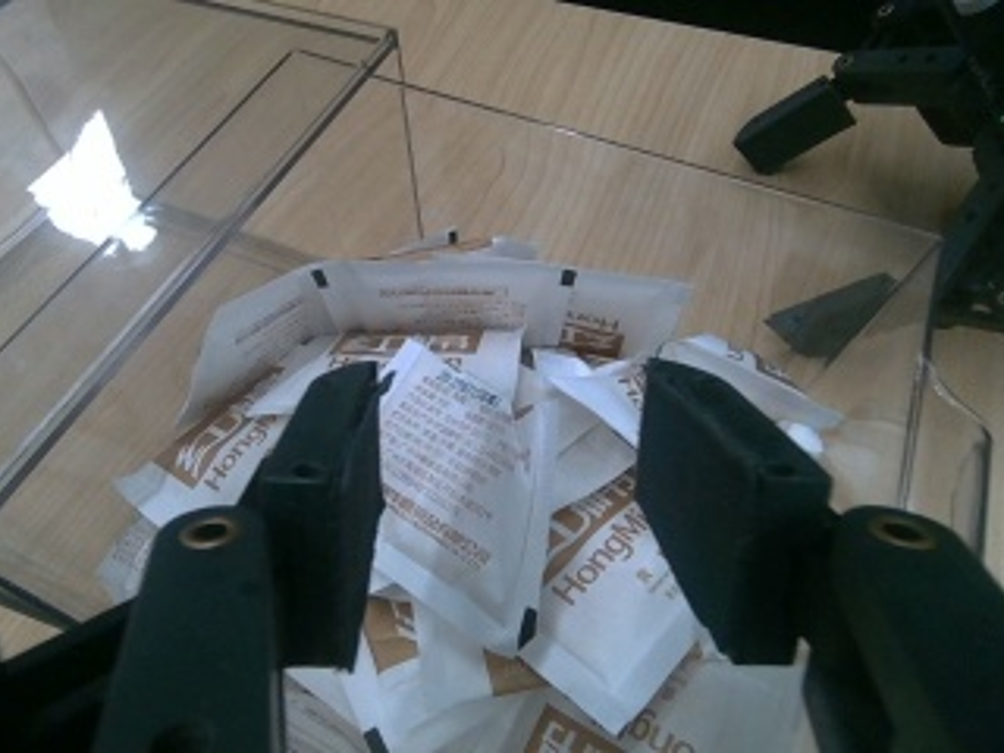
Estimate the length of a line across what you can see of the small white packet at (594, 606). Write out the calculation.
Physical span ≈ 4.3 cm
Edge pixels: (555, 515), (639, 707)
Span in pixels = √((639 − 555)² + (707 − 515)²) = 210 px
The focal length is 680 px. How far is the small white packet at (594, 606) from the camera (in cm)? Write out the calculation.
Depth = focal length × physical span ÷ span in pixels = 680 × 4.3 ÷ 210 = 13.9 cm
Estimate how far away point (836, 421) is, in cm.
15.6
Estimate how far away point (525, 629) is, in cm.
13.4
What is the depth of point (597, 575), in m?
0.14
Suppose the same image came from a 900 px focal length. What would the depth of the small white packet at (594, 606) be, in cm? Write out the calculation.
Depth = focal length × physical span ÷ span in pixels = 900 × 4.3 ÷ 210 = 18.4 cm
